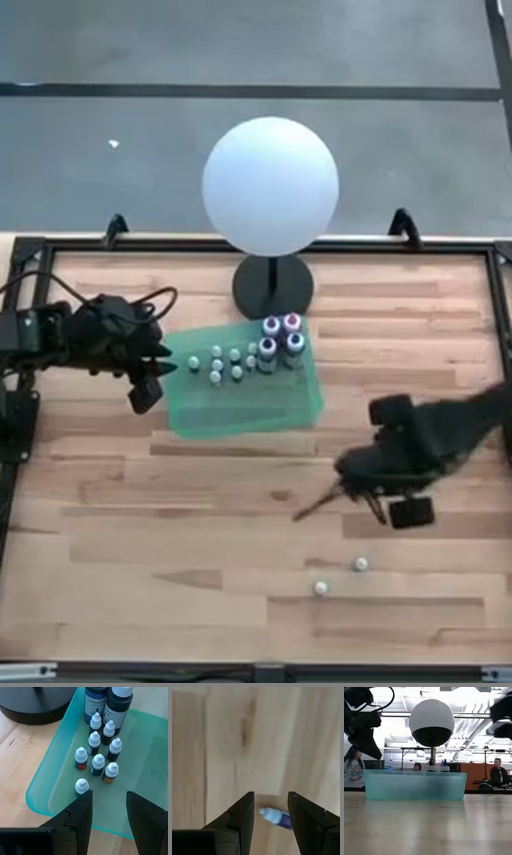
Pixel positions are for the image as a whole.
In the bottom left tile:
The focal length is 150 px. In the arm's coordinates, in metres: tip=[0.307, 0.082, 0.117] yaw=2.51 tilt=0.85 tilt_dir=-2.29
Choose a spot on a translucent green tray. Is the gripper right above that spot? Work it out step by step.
Translucent green tray: pixel (167, 771)
Spot straight below the gripper: (97, 825)
Gap right in the image ≈ 0.117 m
Gap up in the image ≈ 0.088 m
Image right, in the arm's axes = (cos(yaw), sin(yaw)) = (cos(2.51), sin(2.51)) = (-0.807, 0.590)
Image up, in the arm's axes = (-sin(yaw), cos(yaw)) = (-0.590, -0.807)
Move = gap right · image right + gap up · image up = 0.117 · (-0.807, 0.590) + 0.088 · (-0.590, -0.807) = (-0.146, -0.002) m
New position = tip + move = (0.307, 0.082) + (-0.146, -0.002) = (0.161, 0.080) m
Distance to move = √((-0.146)² + (-0.002)²) = 0.146 m
Lined up (within 0.02 m)? 0.146 ≥ 0.02, so no
